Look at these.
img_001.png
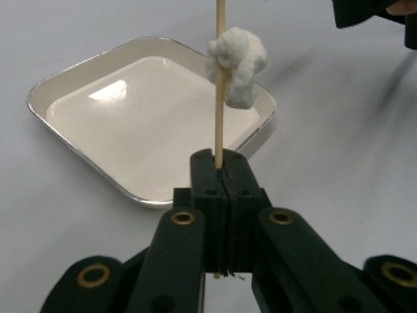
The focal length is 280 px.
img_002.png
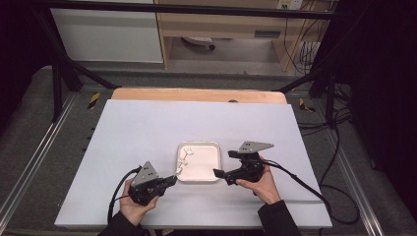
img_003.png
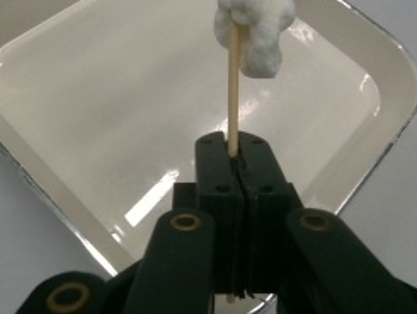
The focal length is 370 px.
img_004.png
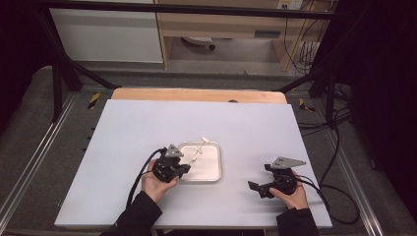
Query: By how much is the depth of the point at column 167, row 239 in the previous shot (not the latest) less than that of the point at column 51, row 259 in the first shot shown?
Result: 7.6cm
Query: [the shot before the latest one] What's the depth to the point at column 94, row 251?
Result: Approximately 10.6cm
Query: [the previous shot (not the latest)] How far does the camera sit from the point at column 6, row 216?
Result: Approximately 12.6cm
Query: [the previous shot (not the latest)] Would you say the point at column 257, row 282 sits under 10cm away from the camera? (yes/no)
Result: Yes
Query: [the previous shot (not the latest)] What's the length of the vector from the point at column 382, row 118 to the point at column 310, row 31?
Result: Approximately 5.4cm
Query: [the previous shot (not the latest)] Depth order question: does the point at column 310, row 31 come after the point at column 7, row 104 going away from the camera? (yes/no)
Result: Yes
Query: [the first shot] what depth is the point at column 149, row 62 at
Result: Approximately 27.3cm
